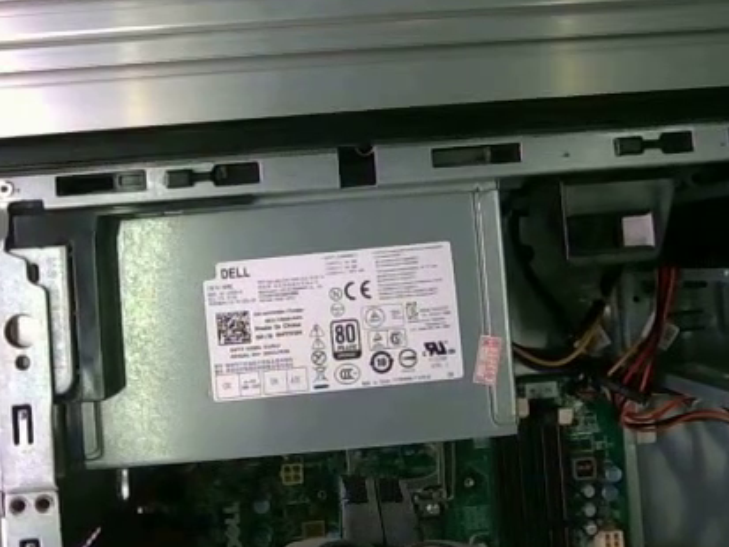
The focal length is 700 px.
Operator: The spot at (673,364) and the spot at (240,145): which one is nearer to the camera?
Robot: the spot at (240,145)
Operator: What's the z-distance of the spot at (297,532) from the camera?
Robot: 13.7 in
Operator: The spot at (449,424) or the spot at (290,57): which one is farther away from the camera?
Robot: the spot at (290,57)
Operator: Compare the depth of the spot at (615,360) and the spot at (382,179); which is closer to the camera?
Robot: the spot at (382,179)
